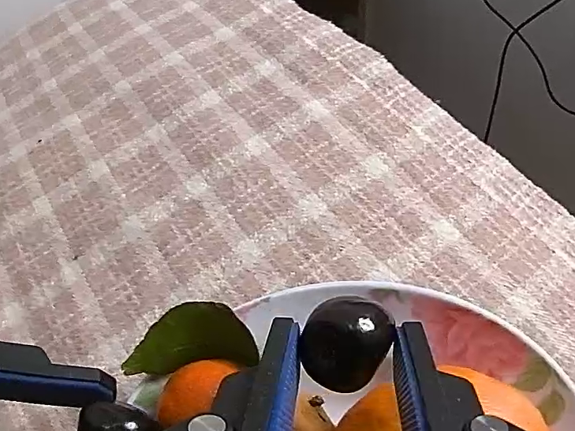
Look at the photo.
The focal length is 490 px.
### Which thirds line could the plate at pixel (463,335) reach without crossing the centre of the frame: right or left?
Right

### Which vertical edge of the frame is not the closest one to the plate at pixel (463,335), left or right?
Left

